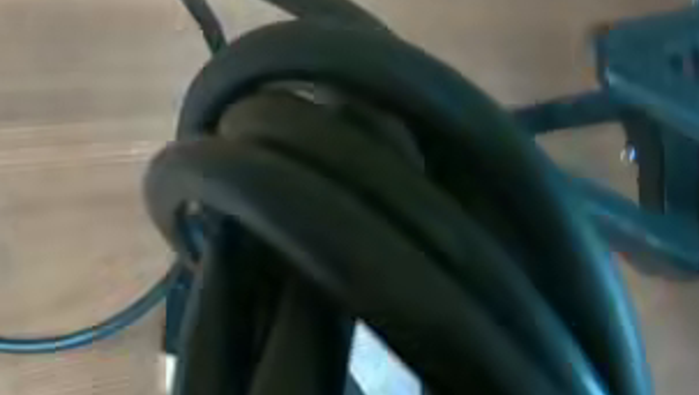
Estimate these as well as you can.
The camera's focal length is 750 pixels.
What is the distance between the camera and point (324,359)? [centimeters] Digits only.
7.1

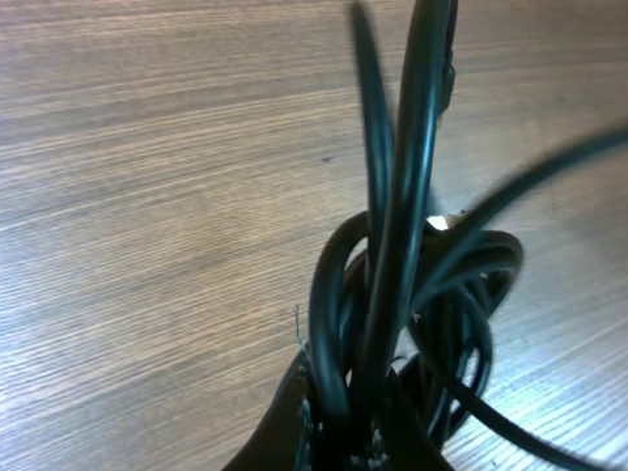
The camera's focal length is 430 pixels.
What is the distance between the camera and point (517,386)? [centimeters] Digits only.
35.8

